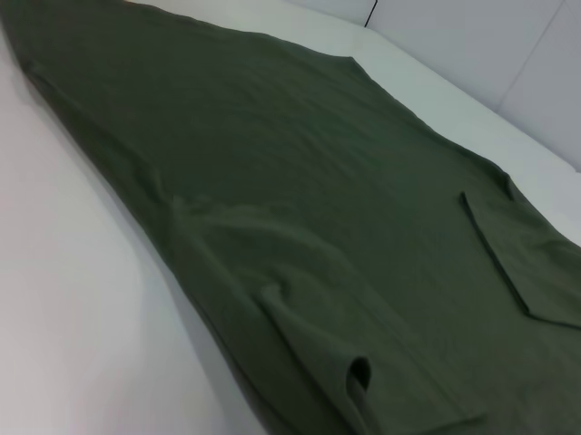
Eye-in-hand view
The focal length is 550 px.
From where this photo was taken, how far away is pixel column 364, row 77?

roughly 83 centimeters

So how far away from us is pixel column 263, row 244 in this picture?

roughly 34 centimeters

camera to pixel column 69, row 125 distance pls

roughly 38 centimeters

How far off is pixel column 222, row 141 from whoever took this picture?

roughly 45 centimeters

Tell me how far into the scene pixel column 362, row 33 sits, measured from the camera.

roughly 116 centimeters

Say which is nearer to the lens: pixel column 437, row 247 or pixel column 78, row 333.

pixel column 78, row 333

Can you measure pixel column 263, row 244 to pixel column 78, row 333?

roughly 13 centimeters

